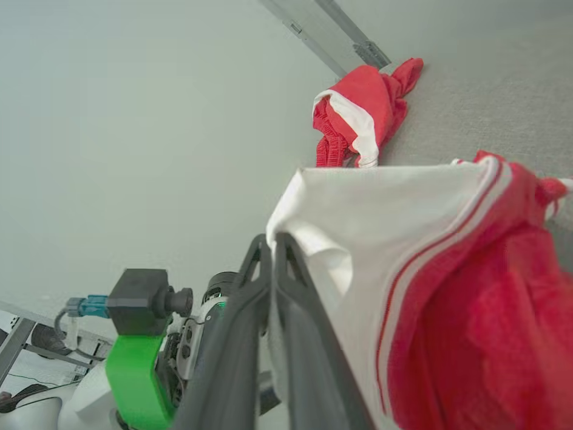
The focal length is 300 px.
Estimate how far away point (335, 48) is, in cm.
91.4
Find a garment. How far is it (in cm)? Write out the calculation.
Location: (358, 110)
Opposite edges: (313, 118), (407, 111)
Size in the image = √((407 - 313)² + (118 - 111)²) = 94 px
Actual size ≈ 14.2 cm
Depth = focal length × actual size / size in the image = 300 × 14.2 / 94 = 45.3 cm
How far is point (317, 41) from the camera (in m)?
0.897
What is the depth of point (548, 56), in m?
0.269
